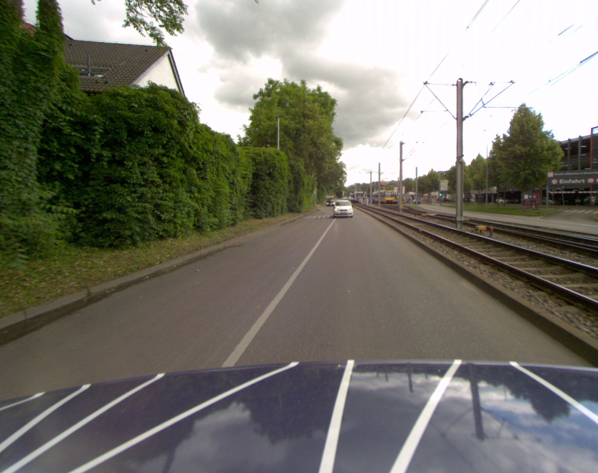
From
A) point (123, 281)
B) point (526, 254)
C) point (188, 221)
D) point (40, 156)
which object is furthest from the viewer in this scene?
point (188, 221)

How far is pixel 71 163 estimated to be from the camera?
8322 mm

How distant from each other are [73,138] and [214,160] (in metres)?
4.64

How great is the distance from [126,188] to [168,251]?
200cm

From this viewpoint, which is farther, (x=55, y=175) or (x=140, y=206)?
(x=140, y=206)

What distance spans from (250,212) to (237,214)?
5443 mm

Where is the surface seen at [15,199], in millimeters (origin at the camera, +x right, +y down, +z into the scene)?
(-4925, -711, 6551)

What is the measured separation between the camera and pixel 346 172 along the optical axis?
7722 cm

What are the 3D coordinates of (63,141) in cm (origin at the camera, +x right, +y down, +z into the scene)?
(-528, -224, 810)

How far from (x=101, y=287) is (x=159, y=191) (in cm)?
411

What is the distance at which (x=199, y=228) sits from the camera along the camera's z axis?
12.2 m

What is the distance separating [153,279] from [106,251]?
7.25 ft

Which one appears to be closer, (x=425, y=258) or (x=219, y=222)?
(x=425, y=258)

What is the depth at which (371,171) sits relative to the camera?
66.1 m

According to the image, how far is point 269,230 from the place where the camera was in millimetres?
17856

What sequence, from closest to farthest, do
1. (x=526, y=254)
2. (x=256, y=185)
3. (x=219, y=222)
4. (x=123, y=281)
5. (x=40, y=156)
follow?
1. (x=123, y=281)
2. (x=40, y=156)
3. (x=526, y=254)
4. (x=219, y=222)
5. (x=256, y=185)

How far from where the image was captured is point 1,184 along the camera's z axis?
248 inches

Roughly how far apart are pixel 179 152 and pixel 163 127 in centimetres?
118

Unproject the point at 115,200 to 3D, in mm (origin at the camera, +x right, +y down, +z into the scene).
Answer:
(-4436, -950, 8745)

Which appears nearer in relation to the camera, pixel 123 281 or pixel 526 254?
pixel 123 281

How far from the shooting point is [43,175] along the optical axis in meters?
7.78

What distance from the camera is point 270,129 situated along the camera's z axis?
2776cm

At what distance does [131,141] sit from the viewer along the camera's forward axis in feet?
28.4
